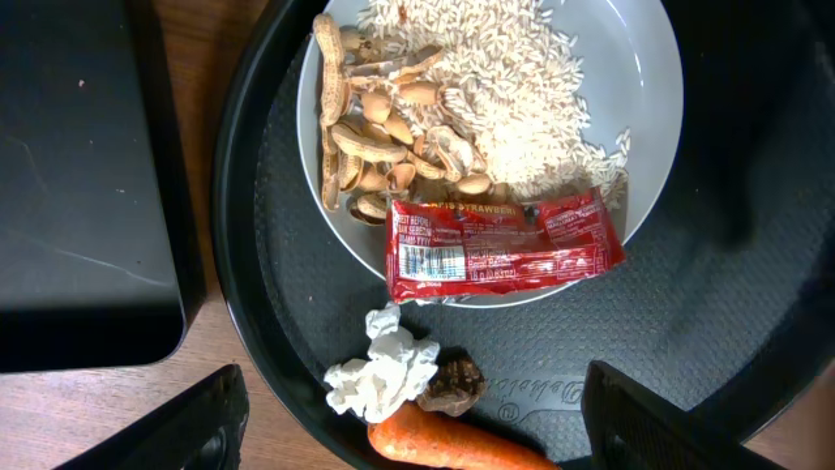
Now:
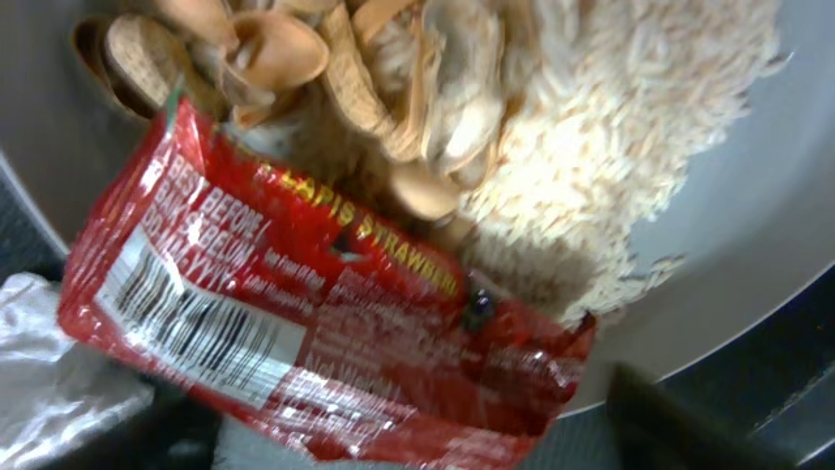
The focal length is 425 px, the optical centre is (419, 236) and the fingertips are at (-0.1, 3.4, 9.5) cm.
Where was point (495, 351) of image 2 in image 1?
[548, 223]
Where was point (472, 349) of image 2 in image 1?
[539, 228]
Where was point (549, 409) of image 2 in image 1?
[589, 229]
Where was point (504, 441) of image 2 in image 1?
[575, 251]
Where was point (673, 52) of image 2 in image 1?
[515, 80]
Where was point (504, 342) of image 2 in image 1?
[549, 217]
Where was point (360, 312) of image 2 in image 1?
[479, 235]
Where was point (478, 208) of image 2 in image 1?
[498, 176]
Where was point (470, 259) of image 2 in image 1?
[516, 197]
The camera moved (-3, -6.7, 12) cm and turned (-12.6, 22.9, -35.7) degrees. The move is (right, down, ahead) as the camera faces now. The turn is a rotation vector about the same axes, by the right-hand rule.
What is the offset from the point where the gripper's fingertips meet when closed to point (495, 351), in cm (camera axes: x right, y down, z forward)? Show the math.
Same point in image 1: (548, 223)
Lens distortion: small
With the camera's turn undone = (548, 223) rotated by (12.6, -22.9, 35.7) degrees = (397, 160)
Parallax in y = 160 - 351 = -191 px
Pixels from centre = 160 - 236 = -76 px
Depth = (focal length · move down - pixels from centre · move ahead) / parallax = (425 · (-6.7) - (-76) · 12) / (-191) = (-2847.5 - (-912)) / (-191) = -1935.5 / (-191) = 10.1 cm
Right of the camera = (x - centre x) · depth / focal length = (495 - 419) · 10.1 / 425 = 1.8 cm
Down from the camera = (y - centre y) · depth / focal length = (351 - 236) · 10.1 / 425 = 2.7 cm
Offset = (right, down, depth) - fingertips = (1.8, 2.7, 10.1) - (-0.1, 3.4, 9.5) = (1.9, -0.7, 0.6) cm
Between the fingers? maybe
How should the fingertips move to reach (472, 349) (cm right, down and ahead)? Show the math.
Same point in image 1: (539, 228)
Lens distortion: small
With the camera's turn undone = (539, 228) rotated by (12.6, -22.9, 35.7) degrees = (387, 159)
Parallax in y = 159 - 349 = -190 px
Pixels from centre = 159 - 236 = -77 px
Depth = (focal length · move down - pixels from centre · move ahead) / parallax = (425 · (-6.7) - (-77) · 12) / (-190) = (-2847.5 - (-924)) / (-190) = -1923.5 / (-190) = 10.1 cm
Right of the camera = (x - centre x) · depth / focal length = (472 - 419) · 10.1 / 425 = 1.3 cm
Down from the camera = (y - centre y) · depth / focal length = (349 - 236) · 10.1 / 425 = 2.7 cm
Offset = (right, down, depth) - fingertips = (1.3, 2.7, 10.1) - (-0.1, 3.4, 9.5) = (1.4, -0.7, 0.6) cm
Between the fingers? maybe
